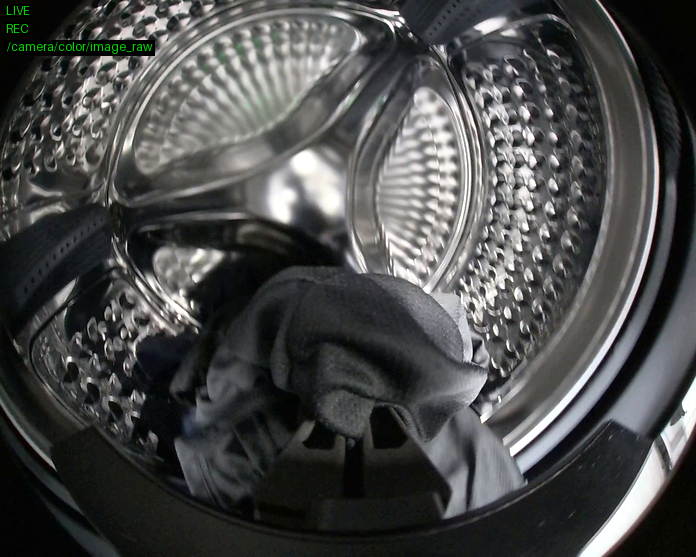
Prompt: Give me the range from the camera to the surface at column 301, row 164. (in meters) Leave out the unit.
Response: 0.147

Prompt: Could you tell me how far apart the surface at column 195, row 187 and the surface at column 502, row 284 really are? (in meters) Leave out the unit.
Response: 0.373

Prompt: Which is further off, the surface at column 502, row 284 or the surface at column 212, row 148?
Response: surface at column 502, row 284

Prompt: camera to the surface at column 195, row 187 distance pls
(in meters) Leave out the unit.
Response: 0.143

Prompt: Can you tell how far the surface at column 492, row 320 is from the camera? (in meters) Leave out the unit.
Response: 0.214

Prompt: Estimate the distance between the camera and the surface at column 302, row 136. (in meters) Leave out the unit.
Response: 0.137

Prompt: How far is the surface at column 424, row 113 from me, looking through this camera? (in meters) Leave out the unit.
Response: 0.180

